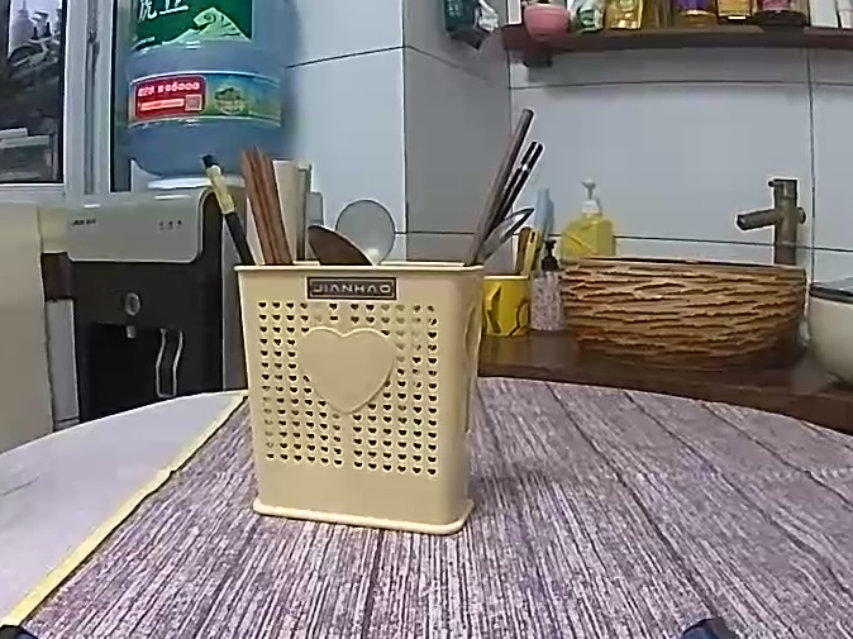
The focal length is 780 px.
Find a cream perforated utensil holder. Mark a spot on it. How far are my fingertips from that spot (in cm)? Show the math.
Where the fingertips would meet: at (366, 620), depth ≈ 12.9 cm
Cream perforated utensil holder: at (361, 363), depth ≈ 43.7 cm
Forward = object depth − fingertip depth = 43.7 − 12.9 = 30.8 cm
Right of the fingertips ≈ -0.1 cm
Down from the fingertips ≈ -6.0 cm
Straight-line distance = √(forward² + right² + down²) = √(30.8² + (-0.1)² + (-6.0)²) = 31.4 cm
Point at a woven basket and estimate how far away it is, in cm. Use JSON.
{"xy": [635, 306], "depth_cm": 96.7}
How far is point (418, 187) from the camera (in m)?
1.18
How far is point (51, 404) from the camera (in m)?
1.23
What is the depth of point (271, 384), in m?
0.46
